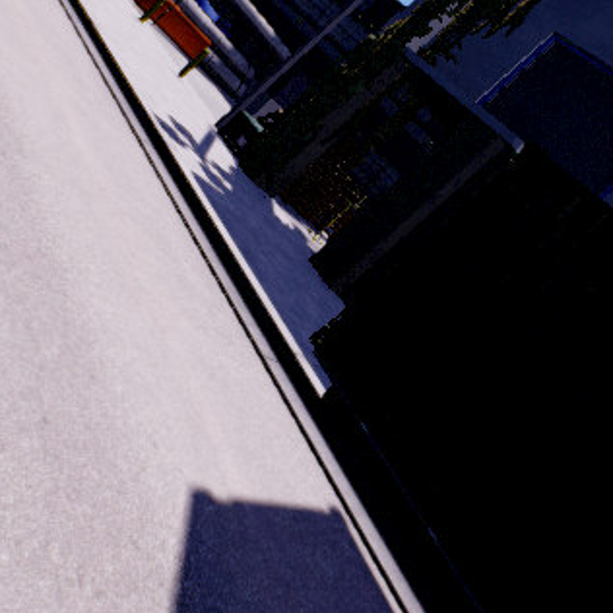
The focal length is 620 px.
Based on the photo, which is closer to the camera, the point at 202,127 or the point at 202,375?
the point at 202,375

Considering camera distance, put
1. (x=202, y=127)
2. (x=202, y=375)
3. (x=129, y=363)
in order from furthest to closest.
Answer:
(x=202, y=127)
(x=202, y=375)
(x=129, y=363)

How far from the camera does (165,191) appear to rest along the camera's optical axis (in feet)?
32.2

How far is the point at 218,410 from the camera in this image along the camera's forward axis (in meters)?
6.00

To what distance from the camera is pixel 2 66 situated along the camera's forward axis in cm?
795

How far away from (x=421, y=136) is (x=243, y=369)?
20.5m

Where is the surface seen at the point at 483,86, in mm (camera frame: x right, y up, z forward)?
(4174, 5194, 13674)

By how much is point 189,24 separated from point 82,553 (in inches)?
1065

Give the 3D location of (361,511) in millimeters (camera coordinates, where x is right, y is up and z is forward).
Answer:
(624, -2105, 6809)

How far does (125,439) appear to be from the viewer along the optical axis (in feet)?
15.1

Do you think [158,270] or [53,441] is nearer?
[53,441]

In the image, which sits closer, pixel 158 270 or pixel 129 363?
pixel 129 363

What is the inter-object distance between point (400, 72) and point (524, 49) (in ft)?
10.7

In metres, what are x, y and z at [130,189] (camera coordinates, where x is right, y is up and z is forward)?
(-2.30, 1.62, 8.55)

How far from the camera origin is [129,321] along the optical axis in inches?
230

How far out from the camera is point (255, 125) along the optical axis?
54.4ft

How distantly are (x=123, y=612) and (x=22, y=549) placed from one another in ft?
2.04

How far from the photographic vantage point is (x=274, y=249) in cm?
1190

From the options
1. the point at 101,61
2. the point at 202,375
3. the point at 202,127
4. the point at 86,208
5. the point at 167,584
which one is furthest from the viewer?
the point at 202,127

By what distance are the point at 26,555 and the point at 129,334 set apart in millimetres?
2537

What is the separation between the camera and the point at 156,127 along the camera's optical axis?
36.7 feet

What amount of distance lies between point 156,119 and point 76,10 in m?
4.86

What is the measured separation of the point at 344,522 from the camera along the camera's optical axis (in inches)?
254
